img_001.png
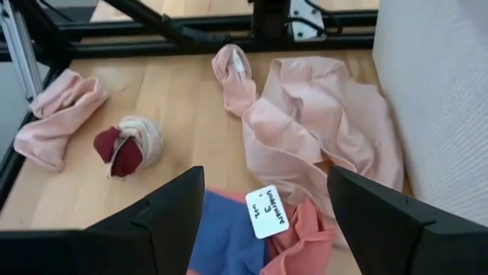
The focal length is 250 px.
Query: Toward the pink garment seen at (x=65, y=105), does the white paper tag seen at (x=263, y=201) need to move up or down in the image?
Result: Up
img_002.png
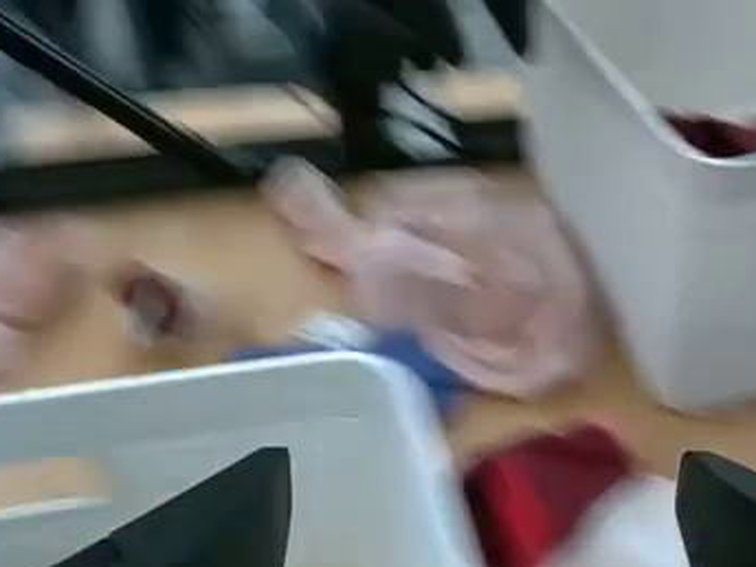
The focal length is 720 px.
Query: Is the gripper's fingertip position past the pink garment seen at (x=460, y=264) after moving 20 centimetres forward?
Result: No
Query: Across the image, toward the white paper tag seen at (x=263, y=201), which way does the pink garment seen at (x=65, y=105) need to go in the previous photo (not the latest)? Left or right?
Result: Right
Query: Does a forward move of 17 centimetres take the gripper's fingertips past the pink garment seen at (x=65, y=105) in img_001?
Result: No
